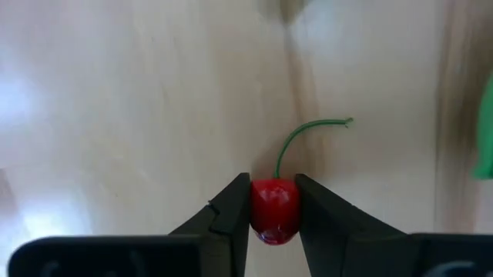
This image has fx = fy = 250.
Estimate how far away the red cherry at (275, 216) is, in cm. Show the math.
Physical span ≈ 2.4 cm
Edges: (275, 178), (275, 244)
Span in the image = 244 - 178 = 66 px
Depth = focal length × physical span / span in the image = 250 × 2.4 / 66 = 9.1 cm
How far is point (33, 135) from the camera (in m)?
0.12
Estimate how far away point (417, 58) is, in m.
0.10
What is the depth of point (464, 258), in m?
0.04
